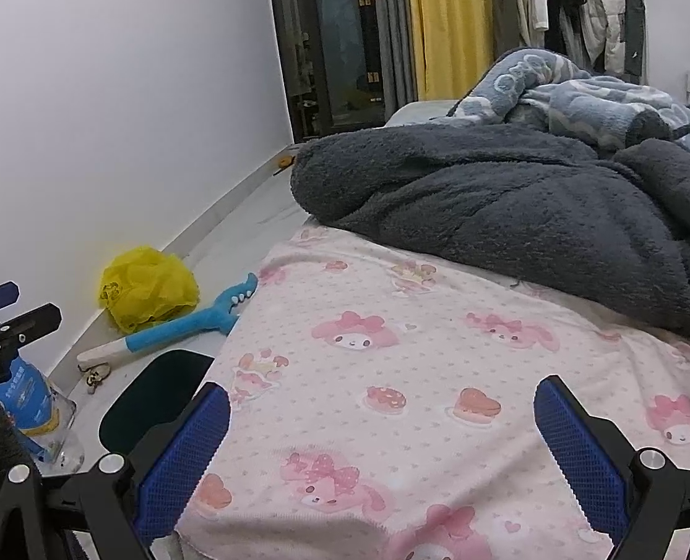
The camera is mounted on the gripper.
Prompt: Is it point (602, 48) or point (266, 405) that's farther from the camera?
Response: point (602, 48)

Prompt: In terms of depth, which comes first from the camera: the pink printed sheet near (444, 381) or point (129, 248)?
Response: pink printed sheet near (444, 381)

Prompt: Any idea how far the pink printed sheet near (444, 381) is from point (401, 422)? (Unit: meters) Digits only.
Response: 0.047

Prompt: Distance of point (434, 115) from the lens? (Unit: meters) Digits only.
Response: 1.048

Prompt: Please tell me whether point (401, 422) or point (105, 196) is farther from the camera.
Response: point (105, 196)

Prompt: In this picture, how far from the camera is point (276, 377)? (Unit: meters) Digits only.
Response: 0.285

Prompt: How much is the distance from point (105, 196) to point (276, 377)? (Unit: meters) Digits only.
Response: 1.157

